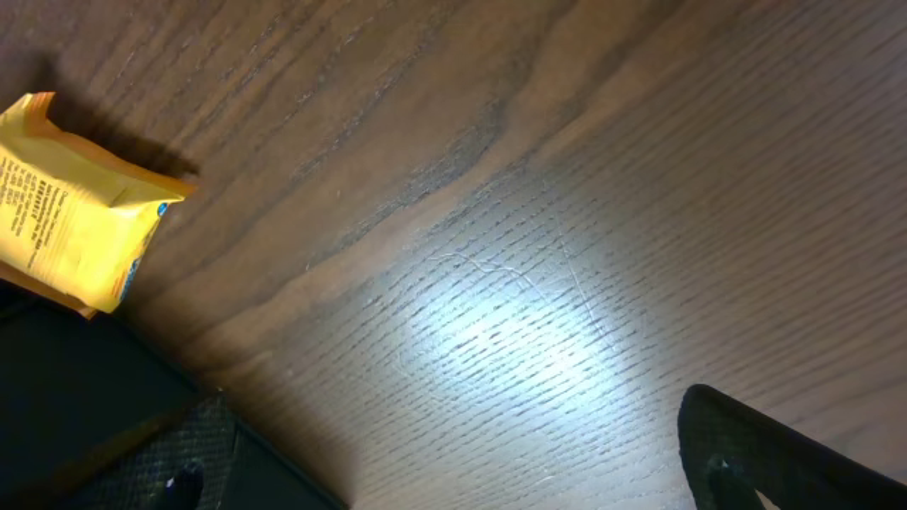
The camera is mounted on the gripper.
Q: How far do I need to slide sideways to line up with the small yellow packet?
A: left by 12.2cm
Q: How far does the hand have to reach forward to get level with the small yellow packet?
A: around 7.1cm
